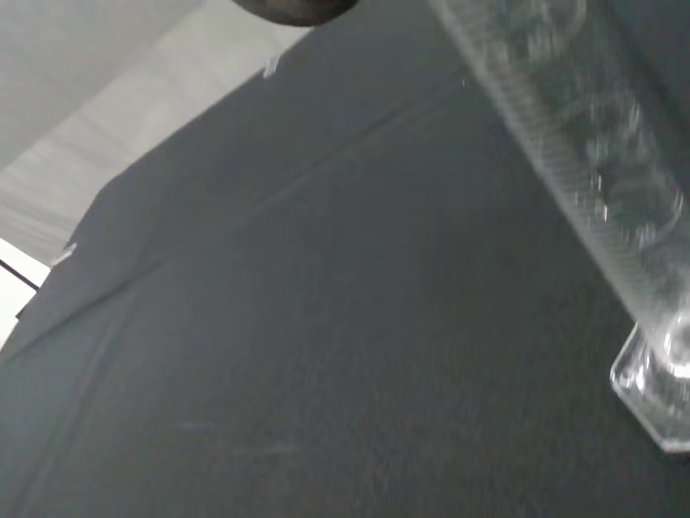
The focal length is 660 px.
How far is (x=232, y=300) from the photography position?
1.500ft

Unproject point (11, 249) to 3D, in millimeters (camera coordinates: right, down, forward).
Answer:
(-1177, -36, 2326)

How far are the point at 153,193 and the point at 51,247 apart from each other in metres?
1.704

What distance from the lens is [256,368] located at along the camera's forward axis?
381mm

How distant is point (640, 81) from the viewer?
1.087ft

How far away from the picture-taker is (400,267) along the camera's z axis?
1.170ft

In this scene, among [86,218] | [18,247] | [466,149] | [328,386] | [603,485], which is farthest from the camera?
[18,247]

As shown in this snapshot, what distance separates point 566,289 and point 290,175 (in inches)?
12.26

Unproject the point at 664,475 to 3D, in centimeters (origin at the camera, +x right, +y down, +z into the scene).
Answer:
(9.5, 6.5, 20.0)

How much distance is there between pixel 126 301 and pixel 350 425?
350 mm

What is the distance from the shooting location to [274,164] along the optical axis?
57.9 cm

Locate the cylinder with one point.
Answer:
(587,162)

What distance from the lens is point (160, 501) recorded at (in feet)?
1.169

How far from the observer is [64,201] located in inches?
83.67

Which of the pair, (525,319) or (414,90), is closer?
(525,319)

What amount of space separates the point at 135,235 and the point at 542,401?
549mm

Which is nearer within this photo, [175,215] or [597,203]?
[597,203]

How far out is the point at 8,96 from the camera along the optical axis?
186.5 centimetres
